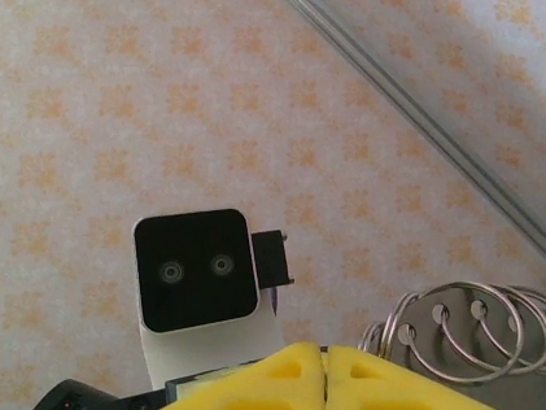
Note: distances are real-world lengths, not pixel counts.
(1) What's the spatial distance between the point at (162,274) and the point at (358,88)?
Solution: I get 70.5 cm.
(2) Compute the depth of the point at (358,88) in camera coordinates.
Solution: Roughly 83.1 cm from the viewpoint.
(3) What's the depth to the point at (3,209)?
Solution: It's roughly 72.4 cm from the lens.
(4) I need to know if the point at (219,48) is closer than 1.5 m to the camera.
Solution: Yes
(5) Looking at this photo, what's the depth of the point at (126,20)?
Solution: It's 77.8 cm away.
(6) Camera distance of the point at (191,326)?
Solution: 18.5 cm.
